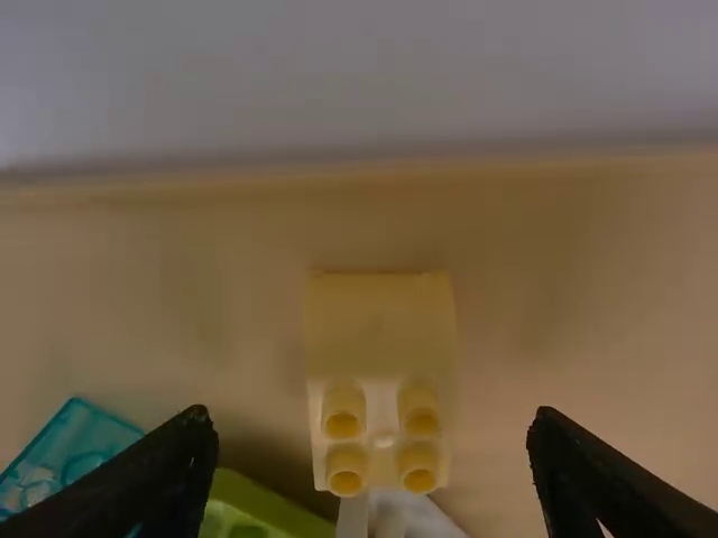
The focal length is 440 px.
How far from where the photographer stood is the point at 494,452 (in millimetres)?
124

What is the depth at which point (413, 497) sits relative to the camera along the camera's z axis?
129 millimetres

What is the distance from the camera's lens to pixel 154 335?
108mm

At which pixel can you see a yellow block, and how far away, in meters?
(381, 325), 0.095 meters

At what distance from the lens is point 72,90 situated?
8.6 cm

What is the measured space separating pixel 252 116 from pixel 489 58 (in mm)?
49

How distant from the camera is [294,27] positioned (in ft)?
0.27

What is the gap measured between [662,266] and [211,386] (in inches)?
4.57

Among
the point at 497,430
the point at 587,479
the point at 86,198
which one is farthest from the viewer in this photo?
the point at 497,430

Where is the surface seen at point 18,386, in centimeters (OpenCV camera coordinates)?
(-9.1, 2.9, 11.3)

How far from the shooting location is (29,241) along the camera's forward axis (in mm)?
98

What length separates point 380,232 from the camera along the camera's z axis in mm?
99

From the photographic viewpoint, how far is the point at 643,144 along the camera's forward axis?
92mm

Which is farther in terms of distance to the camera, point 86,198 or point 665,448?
point 665,448

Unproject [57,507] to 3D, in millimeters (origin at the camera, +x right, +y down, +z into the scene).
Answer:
(-40, 30, 56)

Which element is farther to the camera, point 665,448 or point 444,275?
point 665,448

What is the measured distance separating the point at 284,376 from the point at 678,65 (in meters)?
0.11

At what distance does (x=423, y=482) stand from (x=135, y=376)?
0.254ft
